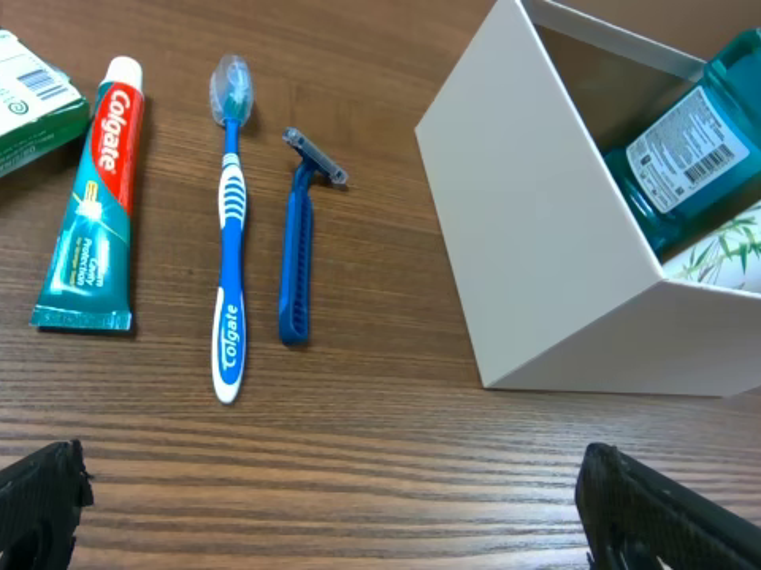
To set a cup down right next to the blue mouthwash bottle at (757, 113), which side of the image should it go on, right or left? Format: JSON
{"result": "right"}
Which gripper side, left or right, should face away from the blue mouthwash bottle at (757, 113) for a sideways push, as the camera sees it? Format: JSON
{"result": "left"}
